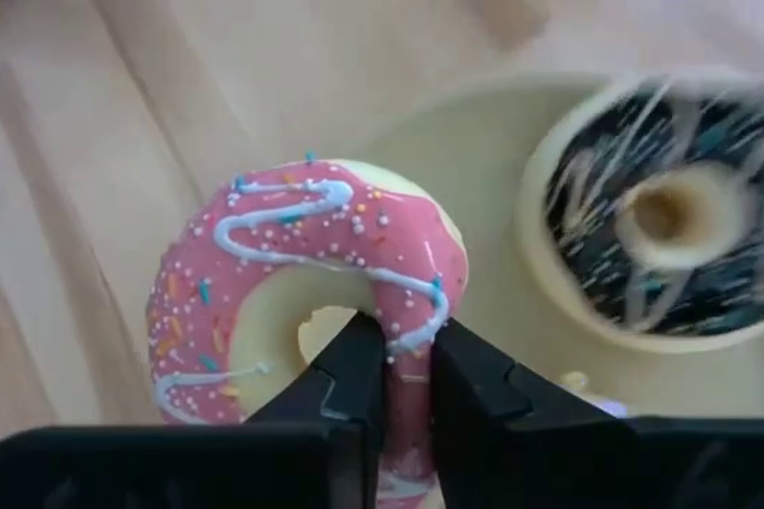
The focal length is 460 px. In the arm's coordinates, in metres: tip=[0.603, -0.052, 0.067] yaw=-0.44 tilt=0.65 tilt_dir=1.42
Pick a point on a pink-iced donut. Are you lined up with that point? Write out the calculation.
Pink-iced donut: pixel (310, 283)
Going straight down, the gripper lands at: (408, 328)
Error right in the image ~ -0.016 m
Error up in the image ~ 0.007 m
Image right, in the arm's axes = (cos(yaw), sin(yaw)) = (cos(-0.44), sin(-0.44)) = (0.905, -0.426)
Image up, in the arm's axes = (-sin(yaw), cos(yaw)) = (0.426, 0.905)
Move = error right * image right + error up * image up = -0.016 * (0.905, -0.426) + 0.007 * (0.426, 0.905) = (-0.011, 0.013) m
Goal = tip + move = (0.603, -0.052) + (-0.011, 0.013) = (0.592, -0.039) m
Distance to move = sqrt((-0.011)**2 + 0.013**2) = 0.017 m
Lined up (within 0.02 m)? 0.017 < 0.02, so yes
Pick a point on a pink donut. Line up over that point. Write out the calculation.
Pink donut: pixel (401, 332)
Going straight down, the gripper lands at: (408, 328)
Error right in the image ~ 0.002 m
Error up in the image ~ -0.004 m
Image right, in the arm's axes = (cos(yaw), sin(yaw)) = (cos(-0.44), sin(-0.44)) = (0.905, -0.426)
Image up, in the arm's axes = (-sin(yaw), cos(yaw)) = (0.426, 0.905)
Move = error right * image right + error up * image up = 0.002 * (0.905, -0.426) + (-0.004) * (0.426, 0.905) = (0.000, -0.004) m
Goal = tip + move = (0.603, -0.052) + (0.000, -0.004) = (0.603, -0.056) m
Distance to move = sqrt(0.000**2 + (-0.004)**2) = 0.004 m
Lined up to begin with (within 0.02 m)? 0.004 < 0.02, so yes
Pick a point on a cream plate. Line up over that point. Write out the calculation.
Cream plate: pixel (508, 142)
Going straight down, the gripper lands at: (408, 328)
Error right in the image ~ 0.032 m
Error up in the image ~ 0.073 m
Image right, in the arm's axes = (cos(yaw), sin(yaw)) = (cos(-0.44), sin(-0.44)) = (0.905, -0.426)
Image up, in the arm's axes = (-sin(yaw), cos(yaw)) = (0.426, 0.905)
Move = error right * image right + error up * image up = 0.032 * (0.905, -0.426) + 0.073 * (0.426, 0.905) = (0.060, 0.052) m
Goal = tip + move = (0.603, -0.052) + (0.060, 0.052) = (0.663, 0.000) m
Distance to move = sqrt(0.060**2 + 0.052**2) = 0.079 m
Lined up to begin with (within 0.02 m)? 0.079 >= 0.02, so no
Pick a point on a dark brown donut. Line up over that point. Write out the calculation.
Dark brown donut: pixel (679, 212)
Going straight down, the gripper lands at: (408, 328)
Error right in the image ~ 0.075 m
Error up in the image ~ 0.033 m
Image right, in the arm's axes = (cos(yaw), sin(yaw)) = (cos(-0.44), sin(-0.44)) = (0.905, -0.426)
Image up, in the arm's axes = (-sin(yaw), cos(yaw)) = (0.426, 0.905)
Move = error right * image right + error up * image up = 0.075 * (0.905, -0.426) + 0.033 * (0.426, 0.905) = (0.082, -0.002) m
Goal = tip + move = (0.603, -0.052) + (0.082, -0.002) = (0.685, -0.054) m
Distance to move = sqrt(0.082**2 + (-0.002)**2) = 0.082 m
Lined up to begin with (within 0.02 m)? 0.082 >= 0.02, so no
